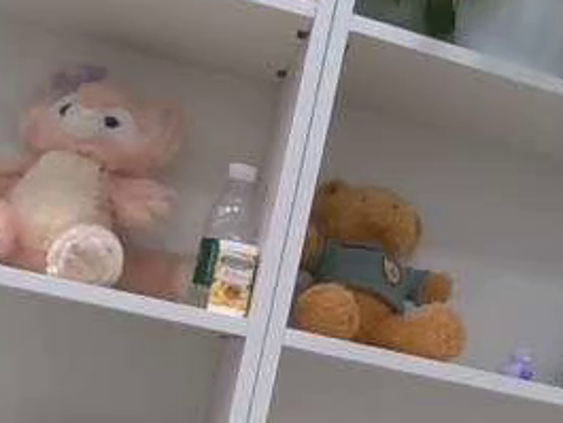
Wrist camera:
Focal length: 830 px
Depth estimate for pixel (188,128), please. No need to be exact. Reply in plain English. The depth of pixel (188,128) is 44 inches.
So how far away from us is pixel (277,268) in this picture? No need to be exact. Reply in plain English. Measured from the camera, pixel (277,268) is 34 inches away.
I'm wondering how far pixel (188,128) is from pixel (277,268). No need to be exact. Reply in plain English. The Euclidean distance from pixel (277,268) to pixel (188,128) measures 13 inches.
